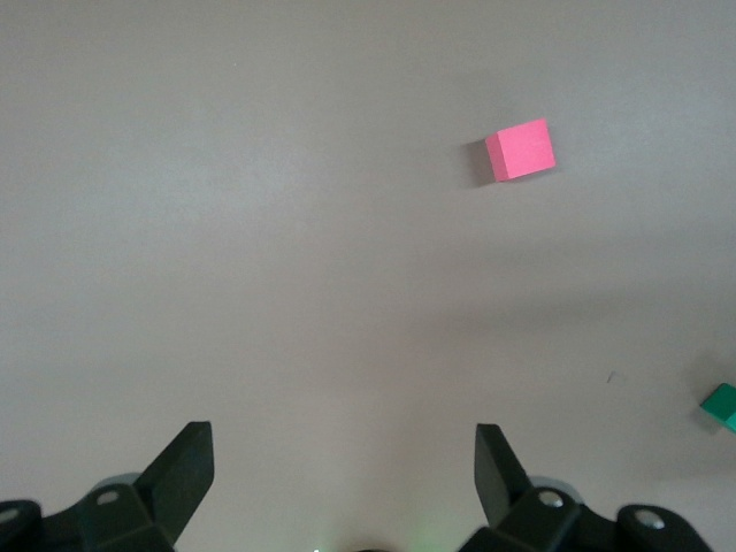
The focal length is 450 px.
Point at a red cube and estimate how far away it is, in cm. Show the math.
Position in the image: (520, 150)
Endpoints: (490, 158), (549, 142)
Size in pixels = √((549 − 490)² + (158 − 142)²) = 61 px
Real size ≈ 7.3 cm
Distance from the camera = focal length × real size / size in pixels = 450 × 7.3 / 61 = 53.9 cm
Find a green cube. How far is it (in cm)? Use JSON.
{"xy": [719, 405], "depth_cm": 62.6}
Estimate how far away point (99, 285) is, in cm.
62.5
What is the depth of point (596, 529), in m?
0.101
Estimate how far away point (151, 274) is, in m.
0.622
